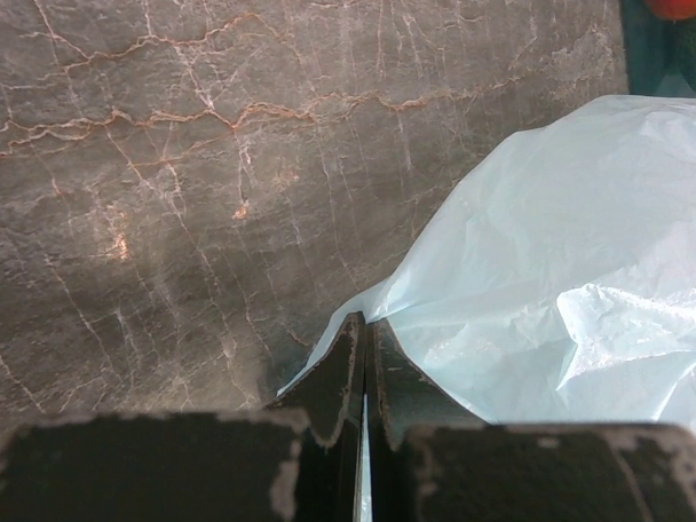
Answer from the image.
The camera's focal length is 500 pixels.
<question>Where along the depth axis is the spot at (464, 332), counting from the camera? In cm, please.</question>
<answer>Roughly 15.2cm.</answer>
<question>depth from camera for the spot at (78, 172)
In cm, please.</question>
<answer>Close to 12.3cm.</answer>
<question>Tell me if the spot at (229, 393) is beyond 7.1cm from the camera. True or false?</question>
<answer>true</answer>
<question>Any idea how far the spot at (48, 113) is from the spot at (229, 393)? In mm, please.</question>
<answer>About 92mm apart.</answer>
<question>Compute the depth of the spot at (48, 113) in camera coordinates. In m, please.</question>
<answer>The spot at (48, 113) sits about 0.117m away.</answer>
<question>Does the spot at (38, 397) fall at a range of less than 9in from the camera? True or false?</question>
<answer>true</answer>
